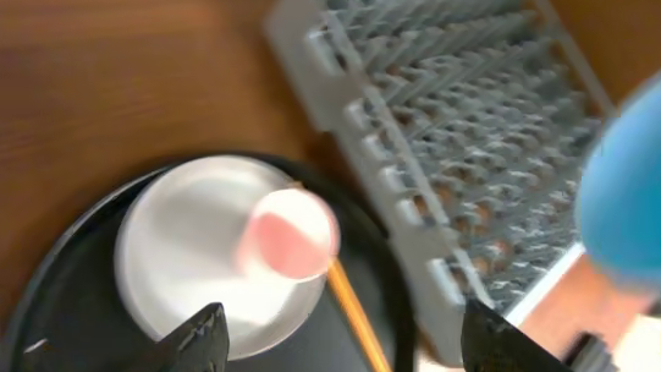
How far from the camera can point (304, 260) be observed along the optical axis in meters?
0.33

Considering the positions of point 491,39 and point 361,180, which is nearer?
point 361,180

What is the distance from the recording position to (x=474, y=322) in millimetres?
86

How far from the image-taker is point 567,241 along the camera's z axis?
0.58m

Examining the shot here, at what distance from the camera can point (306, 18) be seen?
0.45 m

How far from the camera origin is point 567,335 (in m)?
0.57

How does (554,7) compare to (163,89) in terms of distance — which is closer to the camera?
(163,89)

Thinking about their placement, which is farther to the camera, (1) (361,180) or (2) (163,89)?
(1) (361,180)

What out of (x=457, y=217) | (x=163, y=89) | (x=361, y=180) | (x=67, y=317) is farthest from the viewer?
(x=457, y=217)

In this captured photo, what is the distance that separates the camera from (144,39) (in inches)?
16.97

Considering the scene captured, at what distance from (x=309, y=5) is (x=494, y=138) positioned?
344mm

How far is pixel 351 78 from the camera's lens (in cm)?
42.7

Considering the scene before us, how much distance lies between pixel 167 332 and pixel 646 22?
2.624 ft

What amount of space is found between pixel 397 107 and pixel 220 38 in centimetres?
24.4

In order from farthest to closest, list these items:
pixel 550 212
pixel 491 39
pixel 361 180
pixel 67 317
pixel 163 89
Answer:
pixel 491 39 > pixel 550 212 > pixel 361 180 > pixel 163 89 > pixel 67 317

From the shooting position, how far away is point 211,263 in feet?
1.25

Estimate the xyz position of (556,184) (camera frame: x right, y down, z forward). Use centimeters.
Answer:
(35.8, -0.3, 60.9)

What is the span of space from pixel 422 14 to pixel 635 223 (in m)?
0.55

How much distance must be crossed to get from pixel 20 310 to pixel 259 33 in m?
0.38

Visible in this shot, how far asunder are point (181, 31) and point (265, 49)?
9.9cm

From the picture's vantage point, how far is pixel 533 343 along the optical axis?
7.0 cm

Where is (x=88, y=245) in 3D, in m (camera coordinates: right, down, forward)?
(-0.203, 0.050, 0.341)

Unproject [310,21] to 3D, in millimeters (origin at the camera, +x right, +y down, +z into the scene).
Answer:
(-22, -185, 445)
